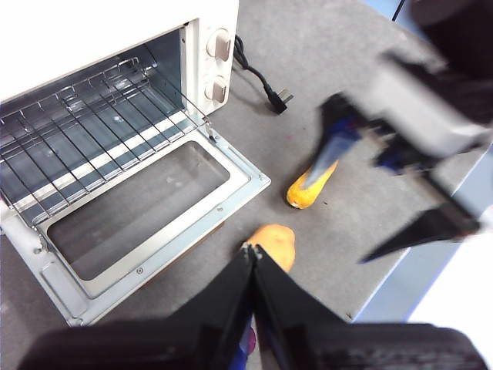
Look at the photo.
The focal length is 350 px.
Is the long yellow bumpy vegetable at (300, 198) sitting left or right of the fingertips? Reply in plain English.
I'd say right.
how far in front of the tool tip is the long yellow bumpy vegetable at (300, 198), along the approach
Answer in inches. Reply in plain English.
Close to 13.9 in.
